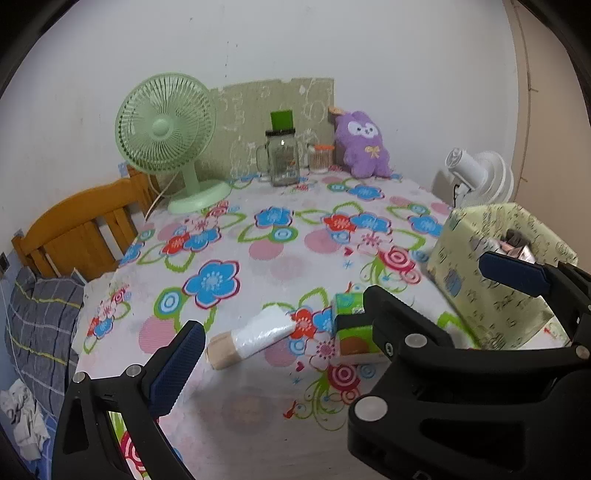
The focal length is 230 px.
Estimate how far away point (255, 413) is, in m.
0.162
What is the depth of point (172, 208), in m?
0.493
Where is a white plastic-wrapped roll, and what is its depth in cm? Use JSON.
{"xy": [250, 337], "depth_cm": 20.4}
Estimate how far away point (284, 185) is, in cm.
54.5
